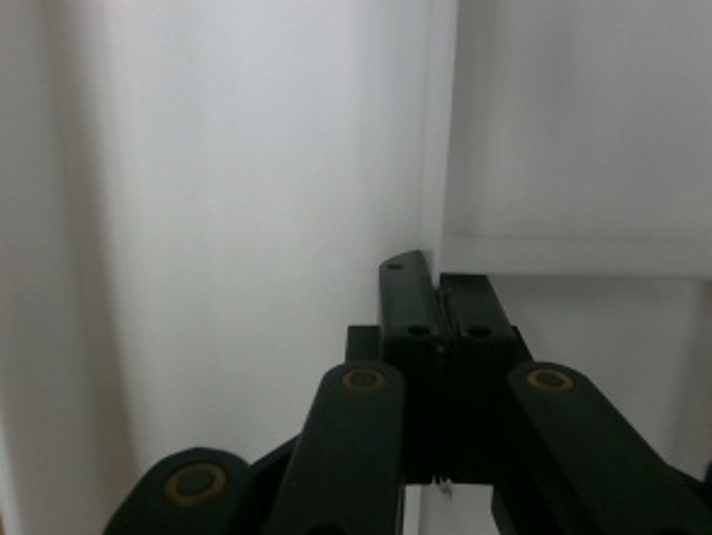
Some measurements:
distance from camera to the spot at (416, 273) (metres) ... 0.11
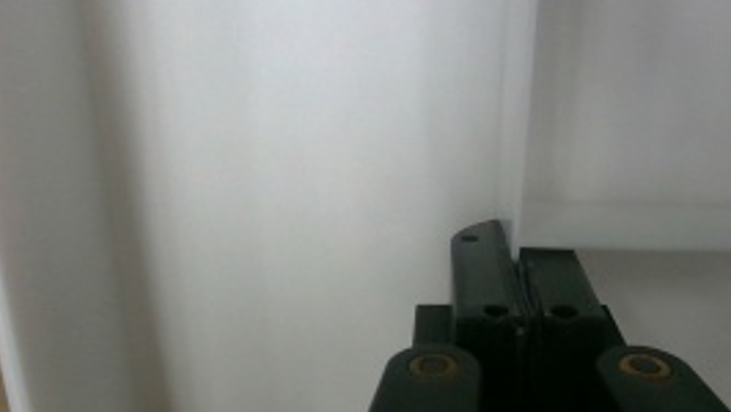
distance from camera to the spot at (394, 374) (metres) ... 0.07
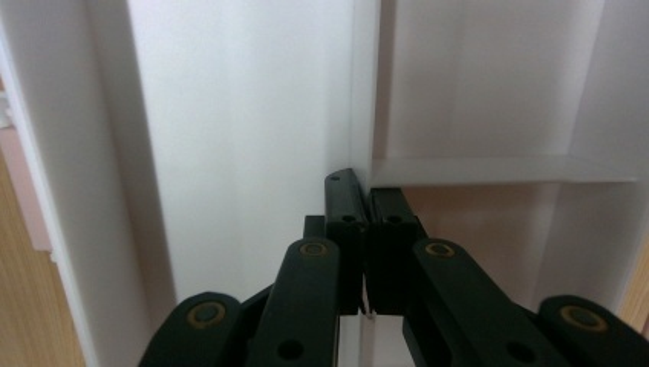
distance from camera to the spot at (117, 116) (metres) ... 0.16
